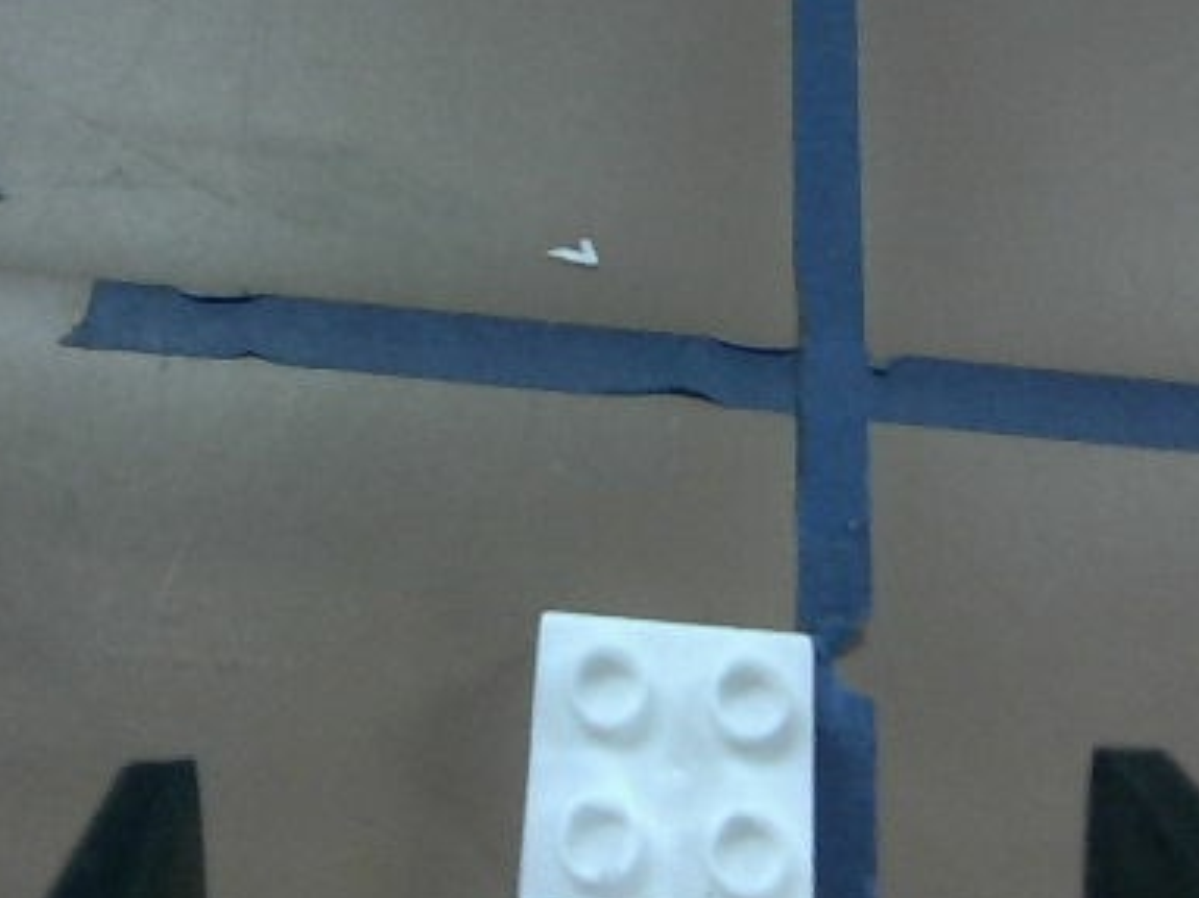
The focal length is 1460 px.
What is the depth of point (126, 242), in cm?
20.7
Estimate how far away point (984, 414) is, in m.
0.201
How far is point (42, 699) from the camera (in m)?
0.182
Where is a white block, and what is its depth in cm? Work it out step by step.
Position in the image: (671, 733)
Edges: (532, 762), (813, 784)
Apparent span = sqrt((813 - 532)**2 + (784 - 762)**2) = 282 px
Actual span ~ 3.1 cm
Distance = focal length * actual span / apparent span = 1460 * 3.1 / 282 = 16.0 cm
